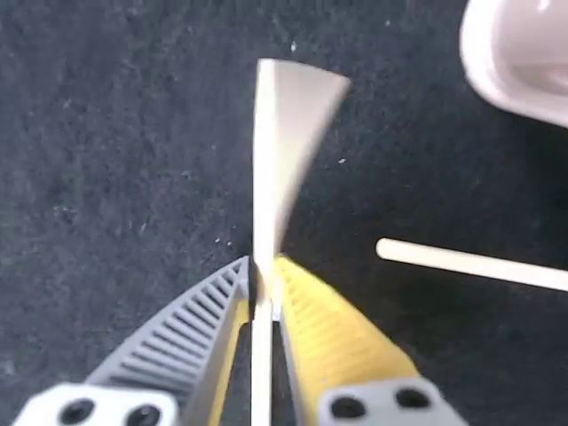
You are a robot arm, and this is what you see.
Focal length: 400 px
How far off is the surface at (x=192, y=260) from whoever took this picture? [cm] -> about 12.3 centimetres
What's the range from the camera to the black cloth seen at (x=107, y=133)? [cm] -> about 11.2 centimetres
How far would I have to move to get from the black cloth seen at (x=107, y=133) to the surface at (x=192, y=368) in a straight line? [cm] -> about 6.7 centimetres
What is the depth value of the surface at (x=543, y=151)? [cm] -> about 11.3 centimetres
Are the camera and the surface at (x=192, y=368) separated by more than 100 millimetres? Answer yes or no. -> no
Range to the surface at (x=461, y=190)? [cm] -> about 11.6 centimetres
